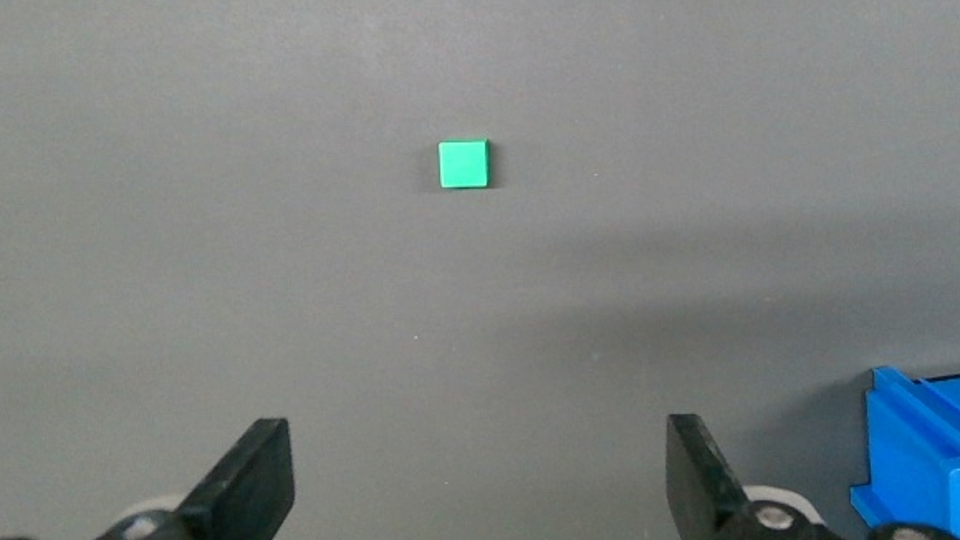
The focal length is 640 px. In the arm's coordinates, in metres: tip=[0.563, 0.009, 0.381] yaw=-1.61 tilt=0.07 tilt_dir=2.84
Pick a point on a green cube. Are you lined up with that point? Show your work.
Green cube: at (462, 158)
Going straight down, the gripper lands at: (518, 216)
Gap right in the image ≈ -0.041 m
Gap up in the image ≈ 0.053 m
Image right, in the arm's axes = (cos(yaw), sin(yaw)) = (cos(-1.61), sin(-1.61)) = (-0.039, -0.999)
Image up, in the arm's axes = (-sin(yaw), cos(yaw)) = (0.999, -0.039)
Move = gap right × image right + gap up × image up = -0.041 × (-0.039, -0.999) + 0.053 × (0.999, -0.039) = (0.055, 0.039) m
Goal = tip + move = (0.563, 0.009) + (0.055, 0.039) = (0.618, 0.048) m
Length of the move = √(0.055² + 0.039²) = 0.067 m
Lined up (within 0.02 m)? 0.067 ≥ 0.02, so no
